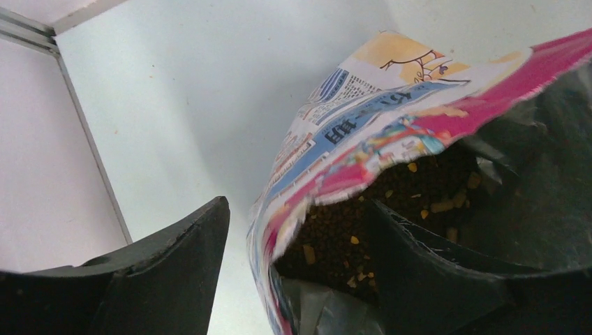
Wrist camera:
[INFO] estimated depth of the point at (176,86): 0.436 m
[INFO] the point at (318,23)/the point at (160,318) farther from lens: The point at (318,23)
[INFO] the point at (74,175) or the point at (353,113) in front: The point at (353,113)
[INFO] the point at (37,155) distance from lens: 0.407 m
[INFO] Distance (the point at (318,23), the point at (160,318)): 0.408 m
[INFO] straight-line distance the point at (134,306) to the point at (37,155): 0.472 m
